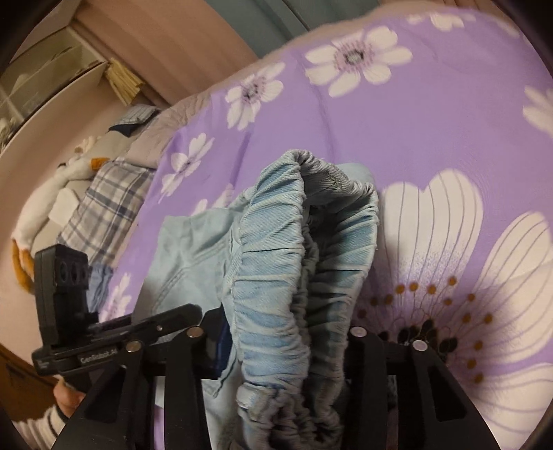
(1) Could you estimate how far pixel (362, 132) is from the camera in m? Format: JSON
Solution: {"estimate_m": 0.204}
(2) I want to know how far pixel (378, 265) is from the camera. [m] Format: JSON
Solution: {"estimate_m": 0.122}
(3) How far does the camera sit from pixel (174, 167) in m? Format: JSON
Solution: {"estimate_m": 0.663}
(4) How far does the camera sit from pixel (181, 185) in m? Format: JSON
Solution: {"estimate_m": 0.520}
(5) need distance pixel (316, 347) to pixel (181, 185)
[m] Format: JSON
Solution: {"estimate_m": 0.550}
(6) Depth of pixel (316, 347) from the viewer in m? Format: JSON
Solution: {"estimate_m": 0.076}
